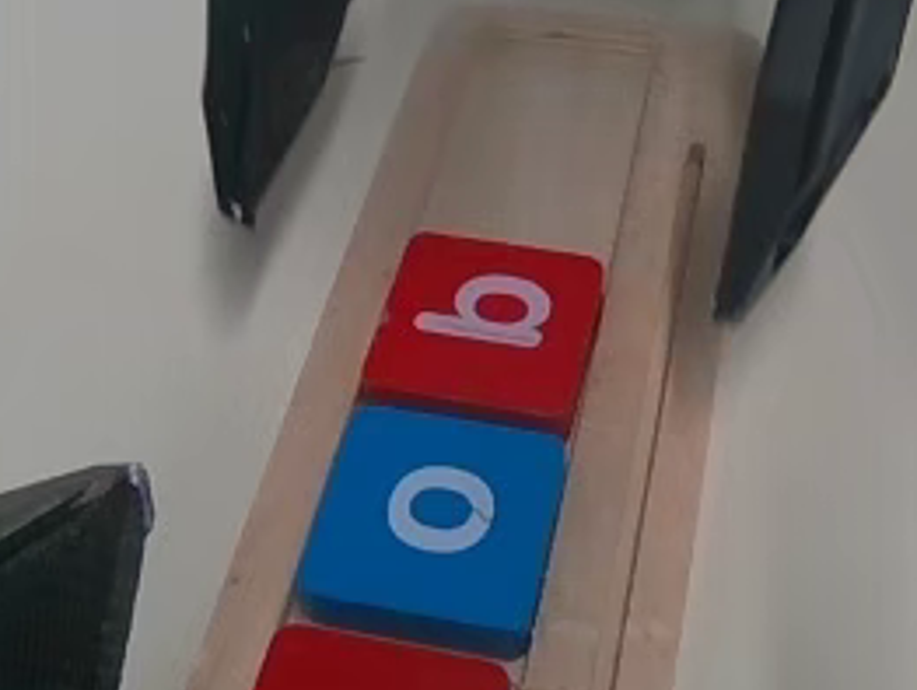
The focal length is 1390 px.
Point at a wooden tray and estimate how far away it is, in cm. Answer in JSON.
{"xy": [551, 131], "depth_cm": 23.4}
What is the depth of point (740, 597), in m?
0.184
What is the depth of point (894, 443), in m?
0.198
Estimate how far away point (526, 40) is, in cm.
24.9
